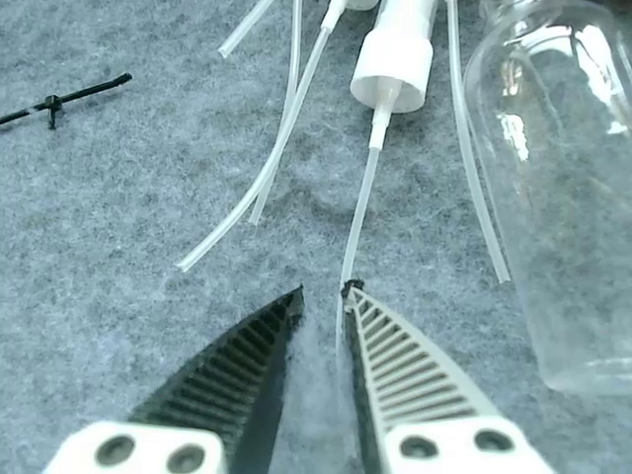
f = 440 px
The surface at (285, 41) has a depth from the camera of 6.3 inches.
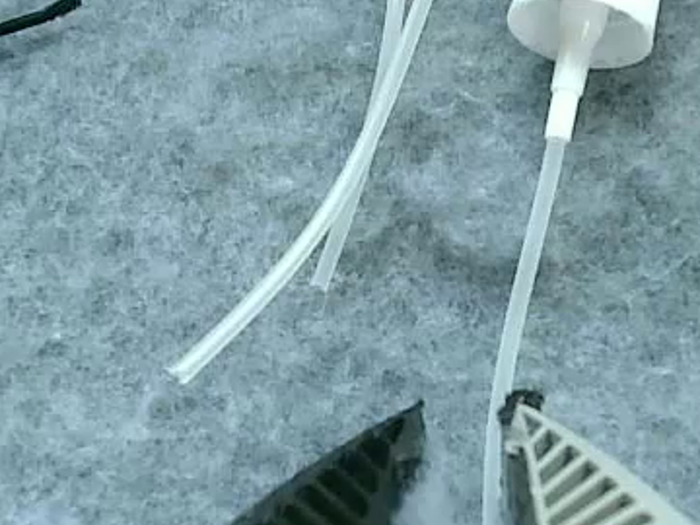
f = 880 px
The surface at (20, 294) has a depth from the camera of 6.8 inches.
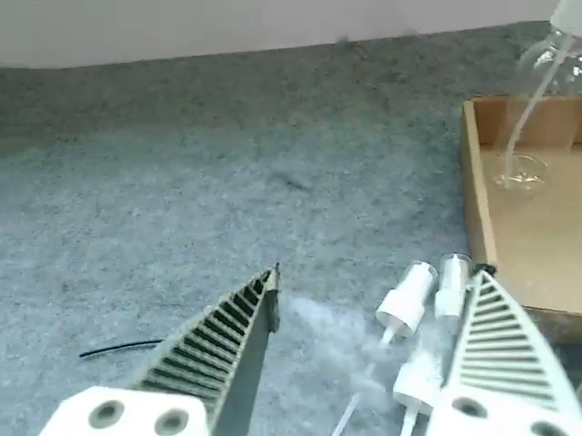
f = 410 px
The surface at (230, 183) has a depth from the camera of 12.9 inches.
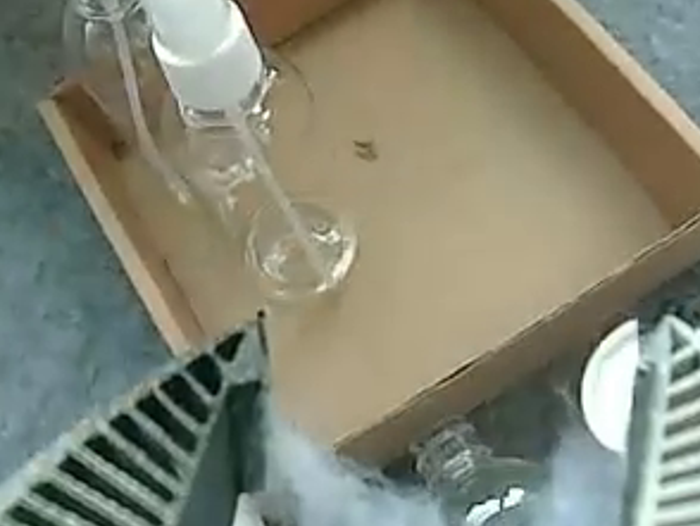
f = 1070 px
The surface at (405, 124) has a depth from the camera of 14.2 inches.
